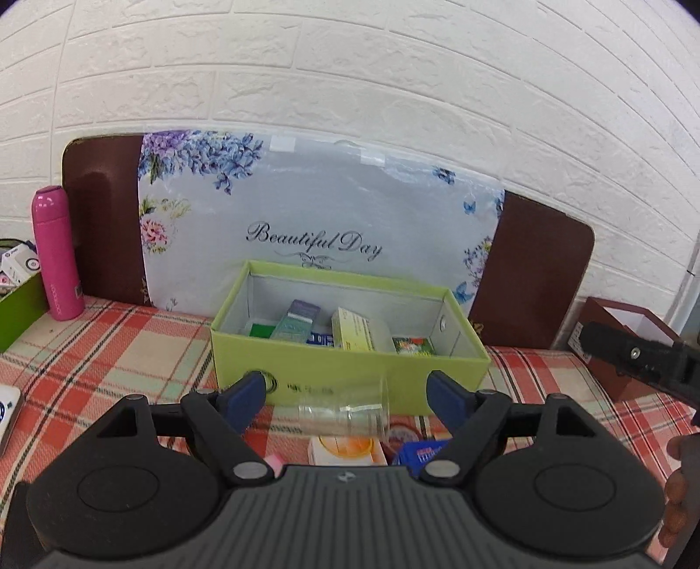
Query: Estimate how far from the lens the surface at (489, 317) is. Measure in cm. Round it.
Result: ~48 cm
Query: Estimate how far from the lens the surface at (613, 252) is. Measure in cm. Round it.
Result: ~46 cm
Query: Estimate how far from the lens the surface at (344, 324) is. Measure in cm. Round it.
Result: ~41 cm
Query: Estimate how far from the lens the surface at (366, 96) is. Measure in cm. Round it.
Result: ~34 cm
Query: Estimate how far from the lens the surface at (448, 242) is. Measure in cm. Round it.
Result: ~41 cm
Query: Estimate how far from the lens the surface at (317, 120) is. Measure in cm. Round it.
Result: ~35 cm
